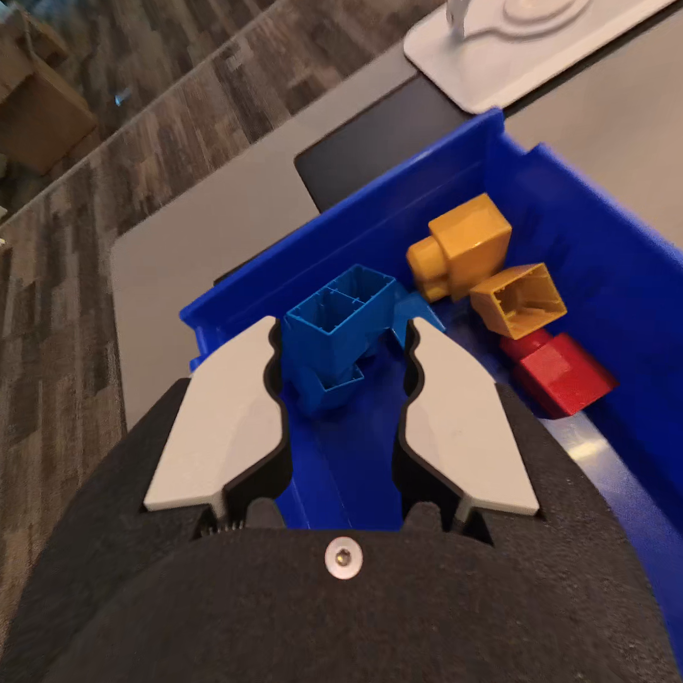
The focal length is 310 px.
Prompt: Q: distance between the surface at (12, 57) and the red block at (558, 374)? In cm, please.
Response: Around 350.7 cm.

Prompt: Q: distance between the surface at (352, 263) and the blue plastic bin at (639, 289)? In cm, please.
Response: Around 14.7 cm.

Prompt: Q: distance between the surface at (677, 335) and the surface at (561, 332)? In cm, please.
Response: Around 6.8 cm.

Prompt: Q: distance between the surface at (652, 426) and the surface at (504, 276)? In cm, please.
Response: Around 10.7 cm.

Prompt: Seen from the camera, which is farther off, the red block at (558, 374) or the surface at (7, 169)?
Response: That would be the surface at (7, 169).

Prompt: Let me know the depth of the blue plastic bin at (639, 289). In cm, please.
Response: Around 13.0 cm.

